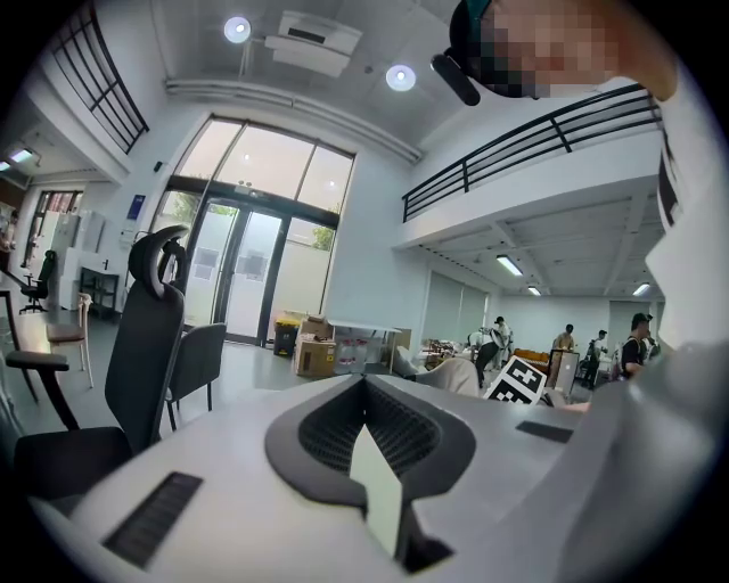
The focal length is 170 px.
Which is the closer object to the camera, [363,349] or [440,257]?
[363,349]

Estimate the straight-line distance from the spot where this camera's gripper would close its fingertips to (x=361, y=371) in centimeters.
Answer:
280.5

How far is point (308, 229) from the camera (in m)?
3.110

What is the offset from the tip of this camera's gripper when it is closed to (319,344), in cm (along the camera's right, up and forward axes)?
(-57.5, -64.7, 209.3)

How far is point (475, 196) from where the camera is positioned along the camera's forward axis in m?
1.910

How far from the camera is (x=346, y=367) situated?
2.493 meters

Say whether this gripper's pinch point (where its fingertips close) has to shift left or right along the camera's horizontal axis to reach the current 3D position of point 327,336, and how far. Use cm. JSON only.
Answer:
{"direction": "left", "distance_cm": 54.2}

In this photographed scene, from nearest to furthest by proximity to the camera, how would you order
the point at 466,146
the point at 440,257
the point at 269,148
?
the point at 466,146, the point at 269,148, the point at 440,257

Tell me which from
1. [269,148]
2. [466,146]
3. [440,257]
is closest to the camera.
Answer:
[466,146]

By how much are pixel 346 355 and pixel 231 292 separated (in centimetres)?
220.8

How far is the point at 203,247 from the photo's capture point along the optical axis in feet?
7.476

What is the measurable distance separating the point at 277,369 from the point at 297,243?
2178 millimetres

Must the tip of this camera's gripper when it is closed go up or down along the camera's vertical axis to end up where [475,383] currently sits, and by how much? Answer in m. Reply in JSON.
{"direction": "down", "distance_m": 0.536}

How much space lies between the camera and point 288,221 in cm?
292.9

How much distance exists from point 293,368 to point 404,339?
2.428 metres

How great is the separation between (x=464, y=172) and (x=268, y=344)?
4.419 meters

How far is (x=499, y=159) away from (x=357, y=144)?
2.901 m

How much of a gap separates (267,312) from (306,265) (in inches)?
43.48

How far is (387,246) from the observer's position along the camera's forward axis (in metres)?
3.531

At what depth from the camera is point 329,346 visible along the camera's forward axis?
2.259 meters

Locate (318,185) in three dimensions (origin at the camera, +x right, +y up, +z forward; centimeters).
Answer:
(-90.1, 220.2, 316.7)

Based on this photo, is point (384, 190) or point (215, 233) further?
point (384, 190)

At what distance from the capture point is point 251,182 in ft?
8.268

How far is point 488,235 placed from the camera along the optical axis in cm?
254.6

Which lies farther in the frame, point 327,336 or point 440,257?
point 440,257

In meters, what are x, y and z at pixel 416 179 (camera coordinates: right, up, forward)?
(1.261, 2.632, 3.518)

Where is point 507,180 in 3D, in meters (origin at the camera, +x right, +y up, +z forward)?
(1.743, 1.342, 1.492)
